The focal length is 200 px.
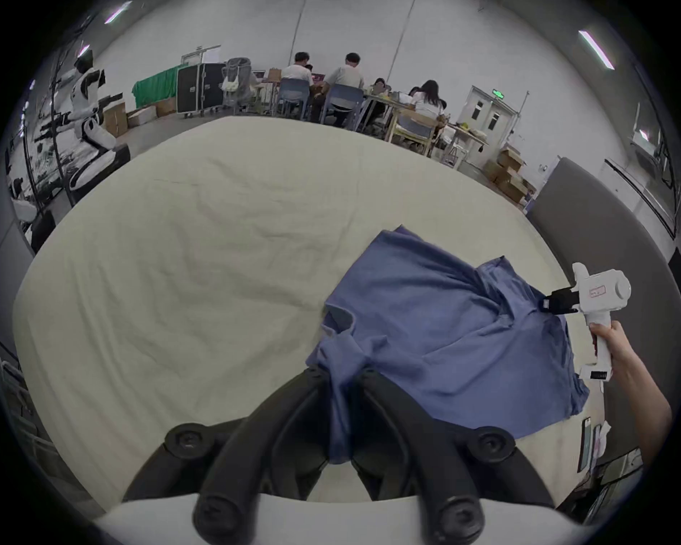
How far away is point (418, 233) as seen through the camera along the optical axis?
41.5 centimetres

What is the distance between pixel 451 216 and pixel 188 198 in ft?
2.19

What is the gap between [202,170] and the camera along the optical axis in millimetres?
415

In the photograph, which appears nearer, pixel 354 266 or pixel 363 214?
pixel 354 266

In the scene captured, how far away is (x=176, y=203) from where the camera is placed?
1.048 ft

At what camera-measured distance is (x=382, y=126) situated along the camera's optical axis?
3.37 m

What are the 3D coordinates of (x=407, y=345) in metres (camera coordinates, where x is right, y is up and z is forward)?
(0.084, -0.091, 0.237)

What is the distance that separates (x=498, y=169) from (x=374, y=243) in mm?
5918

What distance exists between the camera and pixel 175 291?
21.6cm

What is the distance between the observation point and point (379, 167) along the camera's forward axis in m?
0.62

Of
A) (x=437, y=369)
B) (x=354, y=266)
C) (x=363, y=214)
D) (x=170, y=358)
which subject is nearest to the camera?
(x=170, y=358)

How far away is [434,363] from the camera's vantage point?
0.727 feet

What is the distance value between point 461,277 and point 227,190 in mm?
496

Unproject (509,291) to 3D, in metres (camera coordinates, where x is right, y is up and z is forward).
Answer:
(0.367, -0.041, 0.345)

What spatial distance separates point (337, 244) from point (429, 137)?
277.4 centimetres

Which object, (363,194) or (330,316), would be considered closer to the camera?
(330,316)

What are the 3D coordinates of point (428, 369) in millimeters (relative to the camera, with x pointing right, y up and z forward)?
(100, -111, 205)

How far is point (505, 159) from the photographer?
375.3cm

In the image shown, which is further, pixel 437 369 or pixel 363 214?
pixel 363 214

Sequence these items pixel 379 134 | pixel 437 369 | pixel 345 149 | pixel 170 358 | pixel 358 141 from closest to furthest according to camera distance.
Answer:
pixel 170 358 → pixel 437 369 → pixel 345 149 → pixel 358 141 → pixel 379 134

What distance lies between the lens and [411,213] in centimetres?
46.5

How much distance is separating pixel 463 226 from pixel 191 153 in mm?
875

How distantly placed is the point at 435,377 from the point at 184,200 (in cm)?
53.3
